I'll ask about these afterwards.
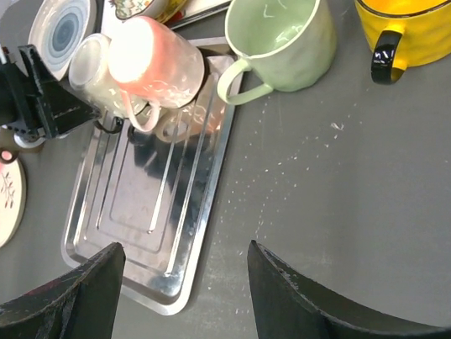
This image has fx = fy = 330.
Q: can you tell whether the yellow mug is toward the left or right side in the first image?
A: right
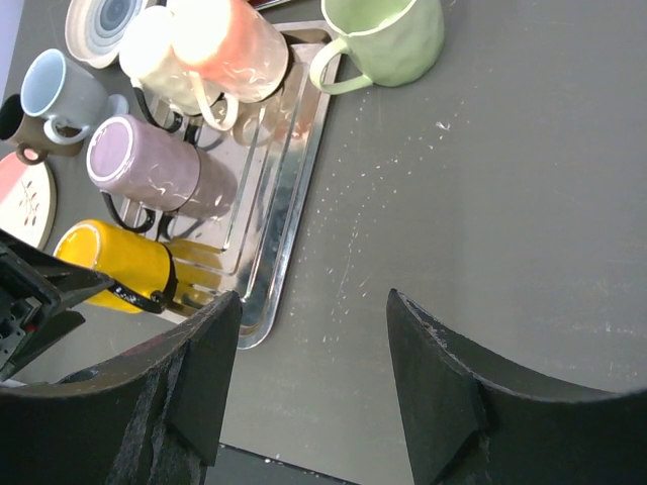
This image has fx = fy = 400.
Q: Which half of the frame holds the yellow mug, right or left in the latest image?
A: left
